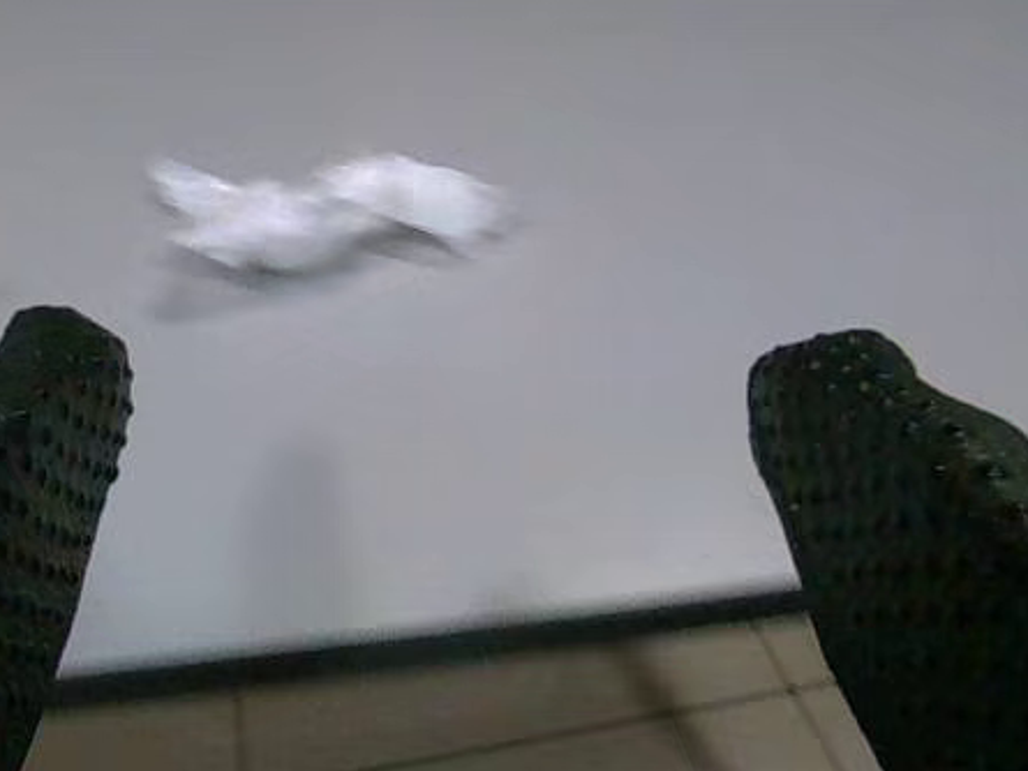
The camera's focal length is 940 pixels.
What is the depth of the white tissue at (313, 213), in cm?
30.3
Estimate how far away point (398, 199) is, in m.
0.29
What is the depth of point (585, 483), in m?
0.21
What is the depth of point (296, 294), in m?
0.27
